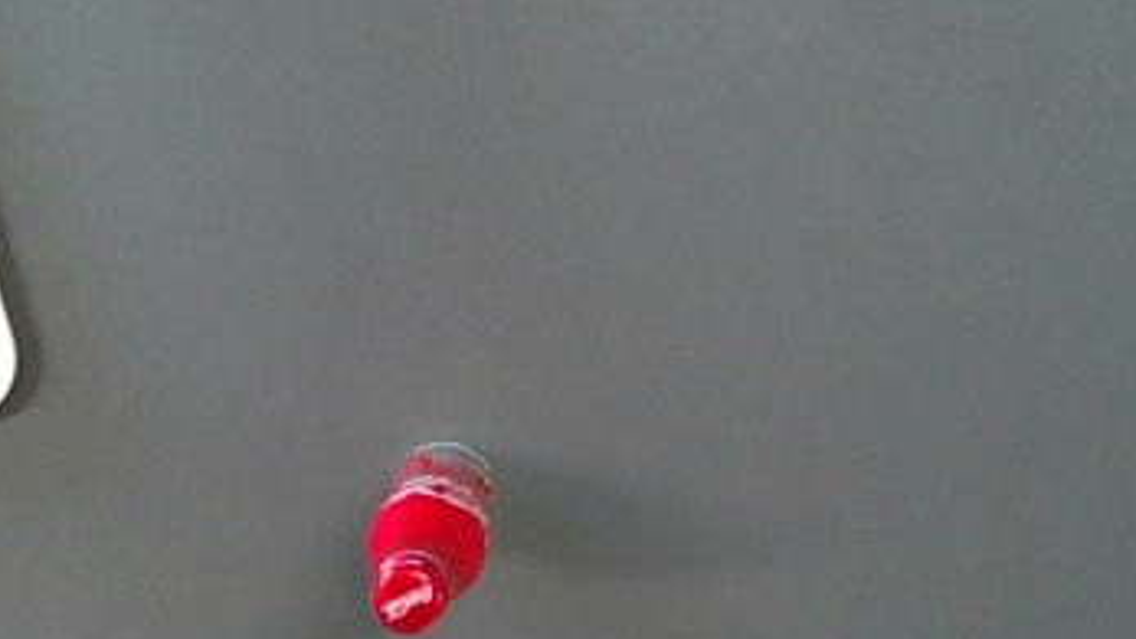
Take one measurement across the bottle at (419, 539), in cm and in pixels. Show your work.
Real size ~ 5.2 cm
Opposite edges: (365, 539), (489, 539)
Size in pixels = 489 - 365 = 124 px
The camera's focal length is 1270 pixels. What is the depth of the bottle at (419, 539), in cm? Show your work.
Distance from the camera = focal length * real size / size in pixels = 1270 * 5.2 / 124 = 53.3 cm
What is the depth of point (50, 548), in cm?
65.4
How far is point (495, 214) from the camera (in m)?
0.621
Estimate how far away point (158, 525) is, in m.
0.651
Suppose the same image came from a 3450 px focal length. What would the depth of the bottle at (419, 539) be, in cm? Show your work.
Distance from the camera = focal length * real size / size in pixels = 3450 * 5.2 / 124 = 144.7 cm
